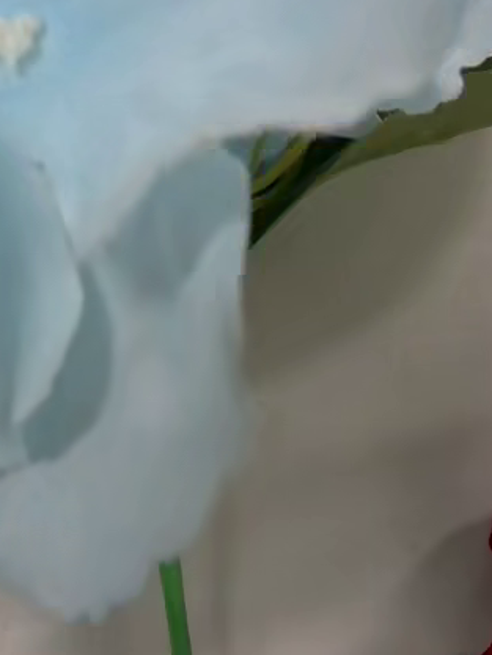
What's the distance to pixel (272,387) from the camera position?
Looks like 0.144 metres.
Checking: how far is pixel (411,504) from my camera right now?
Close to 0.142 metres.
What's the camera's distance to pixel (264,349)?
0.145 metres, roughly.
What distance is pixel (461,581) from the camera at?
Maybe 0.140 metres.
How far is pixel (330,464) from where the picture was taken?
0.142 metres.
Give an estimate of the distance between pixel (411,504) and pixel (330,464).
Estimated: 0.020 metres.
